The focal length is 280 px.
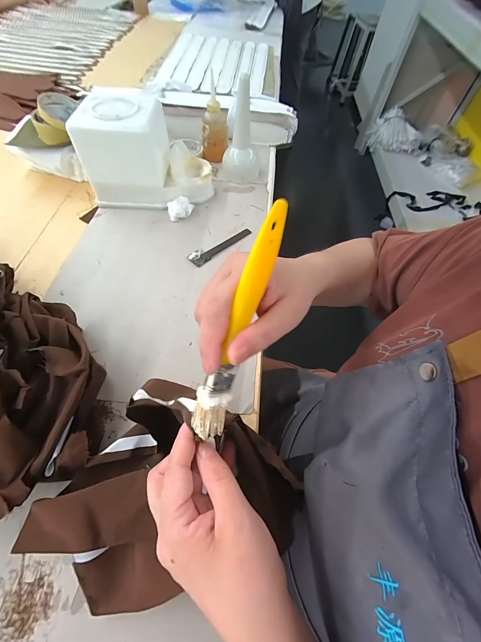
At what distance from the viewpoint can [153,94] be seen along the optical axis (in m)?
0.757

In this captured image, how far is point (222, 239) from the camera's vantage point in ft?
1.829

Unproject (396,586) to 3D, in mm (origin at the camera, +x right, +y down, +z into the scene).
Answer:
(100, 169, 176)

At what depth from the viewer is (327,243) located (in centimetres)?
197.8

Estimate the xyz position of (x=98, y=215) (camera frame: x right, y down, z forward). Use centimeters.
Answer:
(-30.1, -22.2, 58.4)

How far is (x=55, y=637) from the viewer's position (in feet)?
0.868

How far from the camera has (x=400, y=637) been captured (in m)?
0.162

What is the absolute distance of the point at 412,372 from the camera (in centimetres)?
23.6

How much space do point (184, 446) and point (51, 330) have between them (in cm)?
26.9

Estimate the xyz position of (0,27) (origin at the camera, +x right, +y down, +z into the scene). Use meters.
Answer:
(-0.958, -1.169, 1.099)

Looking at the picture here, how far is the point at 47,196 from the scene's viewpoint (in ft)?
2.012

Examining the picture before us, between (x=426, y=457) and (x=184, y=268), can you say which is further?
(x=184, y=268)

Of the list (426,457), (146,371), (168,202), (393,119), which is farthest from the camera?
(393,119)

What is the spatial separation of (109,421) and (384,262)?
404 mm

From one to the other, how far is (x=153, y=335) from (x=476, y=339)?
0.397 meters

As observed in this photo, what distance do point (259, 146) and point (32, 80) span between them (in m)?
0.658

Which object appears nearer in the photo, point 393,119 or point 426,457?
point 426,457

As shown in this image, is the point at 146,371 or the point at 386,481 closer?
the point at 386,481

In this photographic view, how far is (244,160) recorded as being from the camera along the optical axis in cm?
63.5

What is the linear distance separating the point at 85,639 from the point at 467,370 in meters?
0.417

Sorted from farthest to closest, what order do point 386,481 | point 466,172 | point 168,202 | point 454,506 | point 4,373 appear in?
point 466,172
point 168,202
point 4,373
point 386,481
point 454,506

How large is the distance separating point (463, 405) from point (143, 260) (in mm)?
502

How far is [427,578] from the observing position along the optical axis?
168 mm
